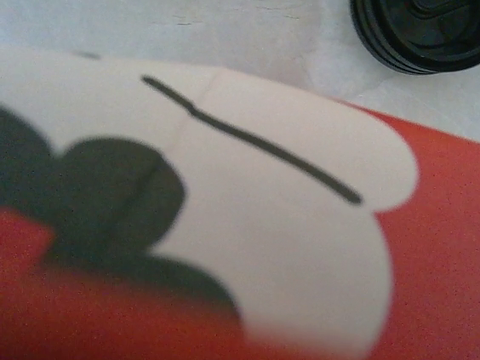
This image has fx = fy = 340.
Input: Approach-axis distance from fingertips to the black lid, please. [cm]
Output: approximately 14 centimetres
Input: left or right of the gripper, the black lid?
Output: right
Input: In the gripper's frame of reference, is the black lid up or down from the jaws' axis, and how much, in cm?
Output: up 7 centimetres
